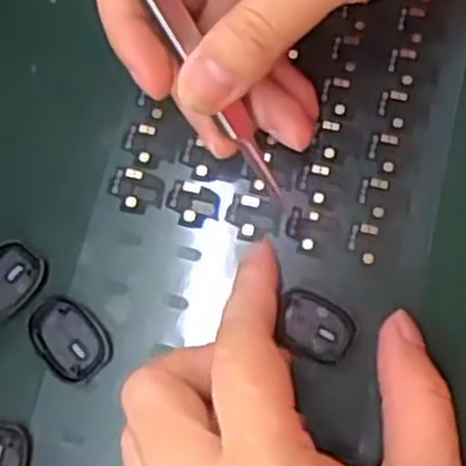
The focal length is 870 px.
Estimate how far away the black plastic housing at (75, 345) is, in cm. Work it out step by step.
Opposite edges: (41, 305), (98, 372)
Real size ~ 2.8 cm
Size in the image = sqrt((98 - 41)**2 + (372 - 305)**2) = 88 px
Depth = focal length * real size / size in the image = 870 * 2.8 / 88 = 27.7 cm
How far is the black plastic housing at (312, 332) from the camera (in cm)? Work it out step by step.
Opposite edges: (279, 310), (354, 340)
Real size ~ 2.5 cm
Size in the image = sqrt((354 - 279)**2 + (340 - 310)**2) = 81 px
Depth = focal length * real size / size in the image = 870 * 2.5 / 81 = 26.9 cm
